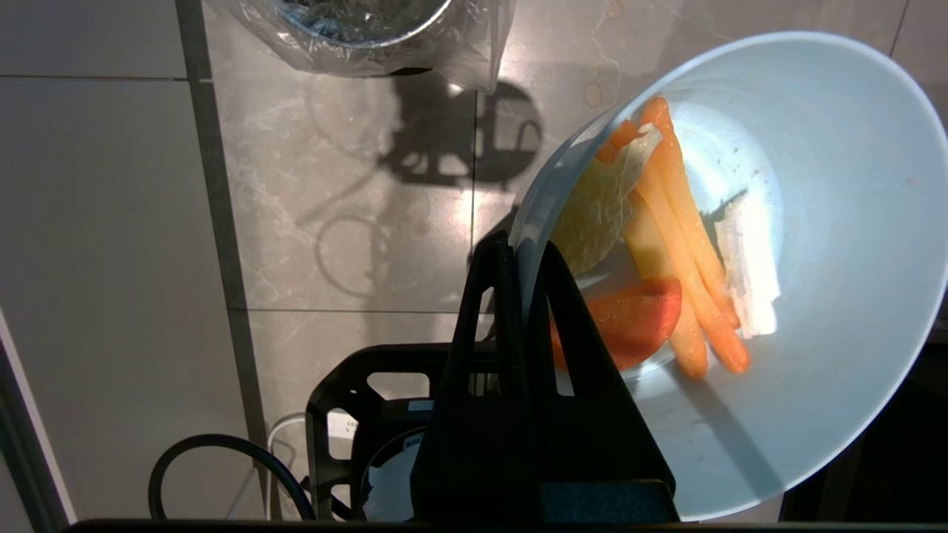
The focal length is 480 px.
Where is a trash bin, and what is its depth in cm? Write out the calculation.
Location: (369, 30)
Endpoints: (268, 46), (504, 46)
Size in pixels = 504 - 268 = 236 px
Actual size ≈ 21.9 cm
Distance = focal length * actual size / size in pixels = 480 * 21.9 / 236 = 44.5 cm
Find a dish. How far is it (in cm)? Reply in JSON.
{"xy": [807, 296], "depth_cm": 19.9}
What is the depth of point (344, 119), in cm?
68.8
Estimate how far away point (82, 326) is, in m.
0.417
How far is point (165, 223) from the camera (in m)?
0.538
